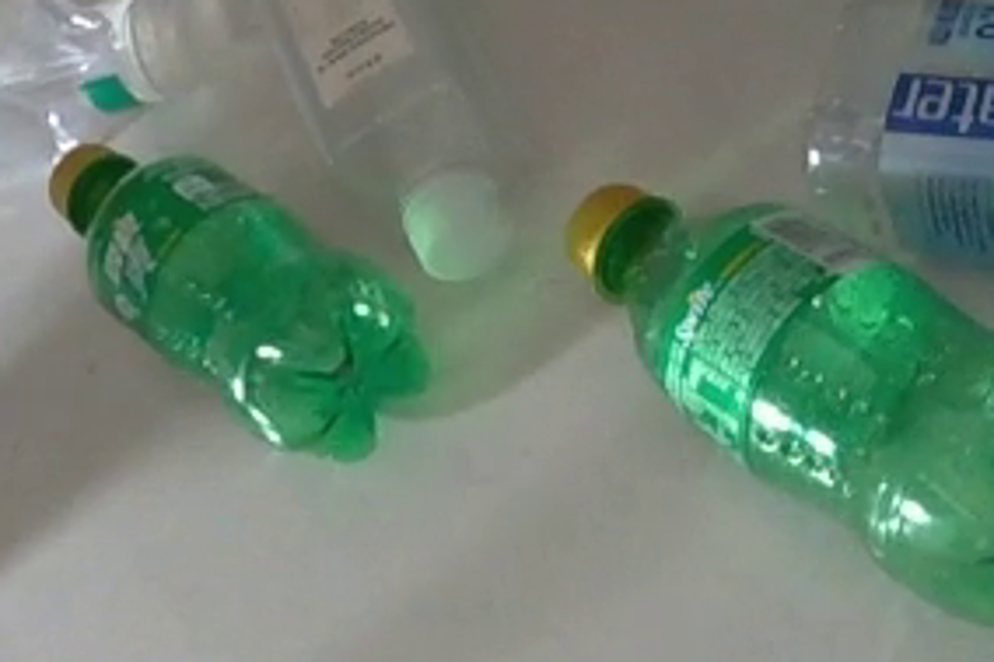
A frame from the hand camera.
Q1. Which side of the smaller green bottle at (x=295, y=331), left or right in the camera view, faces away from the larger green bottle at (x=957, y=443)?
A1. left

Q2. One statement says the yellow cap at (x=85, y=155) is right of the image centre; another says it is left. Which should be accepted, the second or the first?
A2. the second

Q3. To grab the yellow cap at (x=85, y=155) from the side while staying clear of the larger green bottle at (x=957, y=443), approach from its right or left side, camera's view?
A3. left

